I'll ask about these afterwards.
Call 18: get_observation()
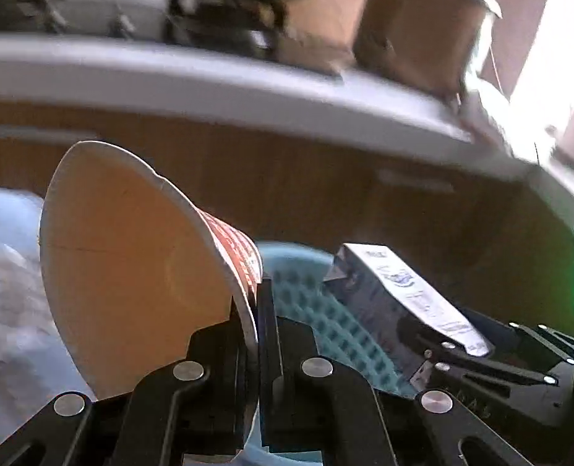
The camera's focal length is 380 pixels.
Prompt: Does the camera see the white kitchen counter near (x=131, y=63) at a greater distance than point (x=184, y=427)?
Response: Yes.

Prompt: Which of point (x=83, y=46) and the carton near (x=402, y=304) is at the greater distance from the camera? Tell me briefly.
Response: Point (x=83, y=46) is farther.

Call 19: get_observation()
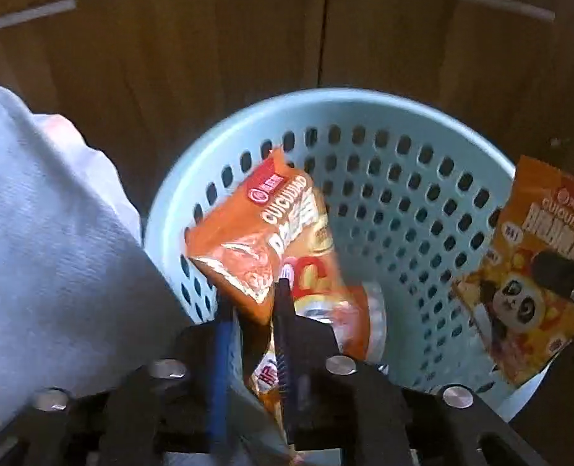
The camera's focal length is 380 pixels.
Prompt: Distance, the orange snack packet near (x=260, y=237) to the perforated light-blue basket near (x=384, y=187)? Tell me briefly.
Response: Somewhere around 260 mm.

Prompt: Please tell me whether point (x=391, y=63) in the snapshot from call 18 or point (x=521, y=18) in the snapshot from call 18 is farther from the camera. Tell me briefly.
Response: That would be point (x=521, y=18) in the snapshot from call 18.

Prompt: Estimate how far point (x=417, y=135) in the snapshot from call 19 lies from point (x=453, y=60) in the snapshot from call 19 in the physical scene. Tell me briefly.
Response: Around 149 mm, point to point.

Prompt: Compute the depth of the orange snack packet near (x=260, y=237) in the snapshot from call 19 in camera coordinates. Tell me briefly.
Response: Approximately 107 mm.

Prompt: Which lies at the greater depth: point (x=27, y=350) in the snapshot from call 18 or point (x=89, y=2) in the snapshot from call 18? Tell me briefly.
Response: It would be point (x=89, y=2) in the snapshot from call 18.

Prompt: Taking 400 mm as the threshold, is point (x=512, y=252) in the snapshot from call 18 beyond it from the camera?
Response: Yes.

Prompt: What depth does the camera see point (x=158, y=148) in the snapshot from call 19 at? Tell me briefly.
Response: Depth: 421 mm.

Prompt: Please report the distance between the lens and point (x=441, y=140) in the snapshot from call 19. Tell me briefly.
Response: The camera is 284 mm from point (x=441, y=140) in the snapshot from call 19.

